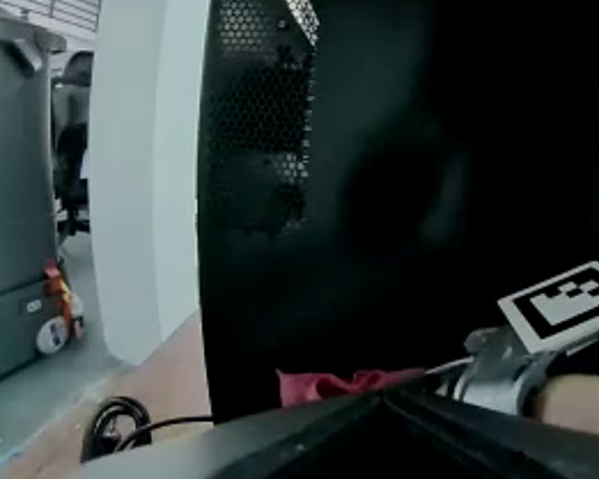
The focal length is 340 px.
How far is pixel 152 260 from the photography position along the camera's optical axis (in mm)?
1036

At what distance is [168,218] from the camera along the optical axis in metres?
1.054

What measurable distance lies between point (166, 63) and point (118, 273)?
652 mm

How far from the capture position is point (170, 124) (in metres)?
0.975

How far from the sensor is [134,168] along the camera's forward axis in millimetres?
970

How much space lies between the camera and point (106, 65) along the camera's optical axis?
91.6cm

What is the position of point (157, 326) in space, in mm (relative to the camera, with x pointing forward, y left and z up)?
(1103, 458, -277)

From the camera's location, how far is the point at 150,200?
3.218 ft

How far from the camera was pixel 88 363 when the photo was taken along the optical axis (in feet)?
3.768

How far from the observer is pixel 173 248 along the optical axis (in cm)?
110.0

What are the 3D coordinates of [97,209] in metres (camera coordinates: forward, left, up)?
(1.055, 0.633, 0.087)
